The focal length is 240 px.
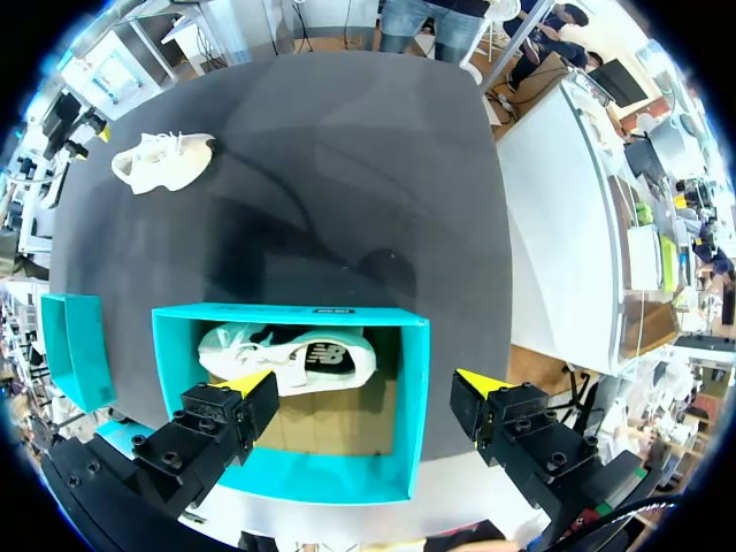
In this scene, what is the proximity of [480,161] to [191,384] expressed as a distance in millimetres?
701

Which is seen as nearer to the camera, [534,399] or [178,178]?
[534,399]

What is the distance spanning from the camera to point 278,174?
1.304 ft

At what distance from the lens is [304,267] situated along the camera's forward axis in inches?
15.63

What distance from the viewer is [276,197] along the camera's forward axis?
39.6cm

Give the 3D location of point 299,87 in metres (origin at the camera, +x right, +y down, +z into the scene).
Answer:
(-0.149, -0.435, 0.403)

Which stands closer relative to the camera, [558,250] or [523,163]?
[558,250]

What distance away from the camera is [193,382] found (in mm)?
317

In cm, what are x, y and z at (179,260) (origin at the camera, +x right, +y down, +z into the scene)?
(-36.8, -4.2, 37.8)

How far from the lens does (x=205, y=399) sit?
0.062 m

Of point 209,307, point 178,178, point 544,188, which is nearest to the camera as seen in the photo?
point 209,307

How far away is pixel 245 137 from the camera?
0.393 meters

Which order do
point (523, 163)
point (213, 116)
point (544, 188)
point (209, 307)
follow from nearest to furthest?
point (209, 307) → point (213, 116) → point (544, 188) → point (523, 163)

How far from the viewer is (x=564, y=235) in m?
0.712

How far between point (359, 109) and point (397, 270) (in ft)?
1.126

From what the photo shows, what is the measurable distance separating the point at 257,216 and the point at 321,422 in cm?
38.8

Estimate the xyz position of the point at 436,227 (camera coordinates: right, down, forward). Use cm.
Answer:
(12.6, -9.8, 41.7)

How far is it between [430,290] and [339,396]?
0.798 ft

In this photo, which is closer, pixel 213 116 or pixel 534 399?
pixel 534 399

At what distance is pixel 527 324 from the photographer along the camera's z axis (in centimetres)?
96.2

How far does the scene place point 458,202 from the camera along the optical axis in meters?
0.422

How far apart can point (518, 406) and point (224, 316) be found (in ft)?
0.932

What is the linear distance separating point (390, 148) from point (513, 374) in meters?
1.440
